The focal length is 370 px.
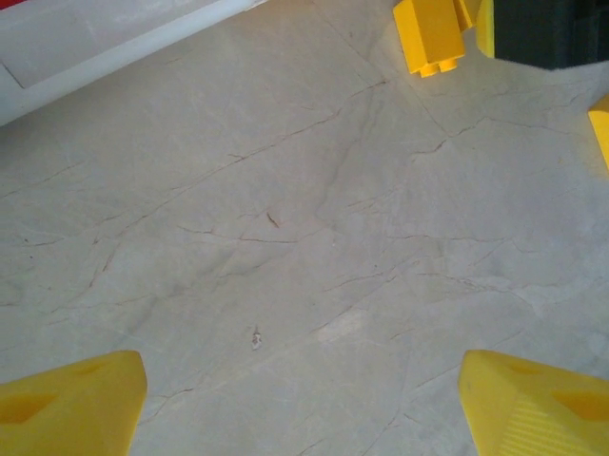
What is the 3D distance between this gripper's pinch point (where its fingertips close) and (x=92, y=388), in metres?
0.046

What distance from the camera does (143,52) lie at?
0.139 m

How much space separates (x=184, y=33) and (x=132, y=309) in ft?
0.388

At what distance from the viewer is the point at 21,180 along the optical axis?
14.9 cm

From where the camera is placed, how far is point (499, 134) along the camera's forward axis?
253 mm

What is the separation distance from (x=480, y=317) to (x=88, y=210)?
0.794ft

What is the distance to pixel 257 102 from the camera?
18.6 cm

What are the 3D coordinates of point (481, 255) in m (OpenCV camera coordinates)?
(0.123, 0.017, 0.250)

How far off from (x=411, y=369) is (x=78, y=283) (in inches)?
7.48

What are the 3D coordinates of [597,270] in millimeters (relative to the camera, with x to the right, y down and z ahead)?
(244, 34, 302)

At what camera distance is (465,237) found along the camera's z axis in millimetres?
244

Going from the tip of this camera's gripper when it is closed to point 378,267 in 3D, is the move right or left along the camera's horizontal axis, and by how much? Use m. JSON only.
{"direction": "right", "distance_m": 0.045}

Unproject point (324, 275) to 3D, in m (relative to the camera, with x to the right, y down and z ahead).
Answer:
(0.014, 0.026, 0.204)

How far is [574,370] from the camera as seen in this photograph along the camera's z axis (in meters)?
0.295

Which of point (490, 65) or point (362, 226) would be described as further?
point (490, 65)

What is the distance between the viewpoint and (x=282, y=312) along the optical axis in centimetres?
19.5

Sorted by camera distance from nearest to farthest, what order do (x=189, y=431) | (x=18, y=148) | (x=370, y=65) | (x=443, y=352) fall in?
1. (x=18, y=148)
2. (x=189, y=431)
3. (x=370, y=65)
4. (x=443, y=352)

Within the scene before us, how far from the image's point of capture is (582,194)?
291 mm

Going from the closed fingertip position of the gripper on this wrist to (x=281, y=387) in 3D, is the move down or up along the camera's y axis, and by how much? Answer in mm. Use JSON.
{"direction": "down", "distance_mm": 48}

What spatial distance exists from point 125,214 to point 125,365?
3.80 inches

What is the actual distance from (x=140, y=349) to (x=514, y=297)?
245mm

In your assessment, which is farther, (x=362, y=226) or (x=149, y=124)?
(x=362, y=226)

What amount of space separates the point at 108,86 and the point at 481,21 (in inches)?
7.63

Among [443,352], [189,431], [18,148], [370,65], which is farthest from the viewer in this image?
[443,352]

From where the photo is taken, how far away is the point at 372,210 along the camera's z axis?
21.5 centimetres

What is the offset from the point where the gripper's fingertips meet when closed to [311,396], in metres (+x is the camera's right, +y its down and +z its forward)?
(0.006, 0.057, 0.111)

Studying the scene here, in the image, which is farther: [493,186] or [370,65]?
[493,186]
